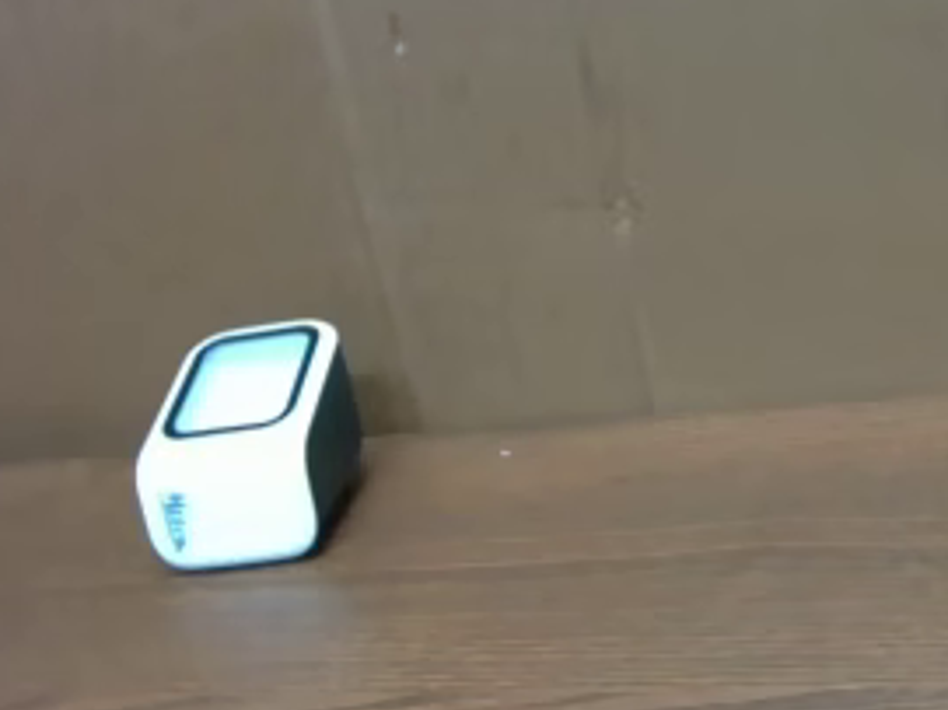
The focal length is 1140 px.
<question>How wide is the white box-shaped scanner from the gripper's point of view? I need it in inches.</question>
<answer>4.4 in.</answer>
<question>What depth would a depth sensor at the camera report for the white box-shaped scanner? I need it in inches.</question>
<answer>21.6 in.</answer>
